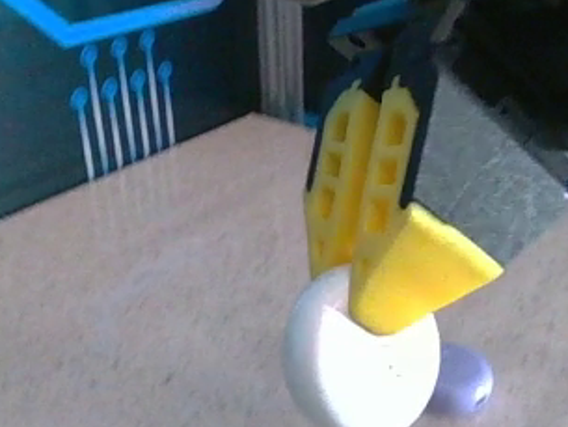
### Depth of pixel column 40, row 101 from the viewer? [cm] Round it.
The camera is 67 centimeters from pixel column 40, row 101.

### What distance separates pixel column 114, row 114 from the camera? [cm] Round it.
The camera is 74 centimeters from pixel column 114, row 114.

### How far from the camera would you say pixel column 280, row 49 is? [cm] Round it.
I'd estimate 87 centimeters.

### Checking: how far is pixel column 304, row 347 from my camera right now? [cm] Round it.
20 centimeters.

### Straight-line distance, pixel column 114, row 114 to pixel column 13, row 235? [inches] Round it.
Approximately 7 inches.

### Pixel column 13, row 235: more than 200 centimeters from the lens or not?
No.

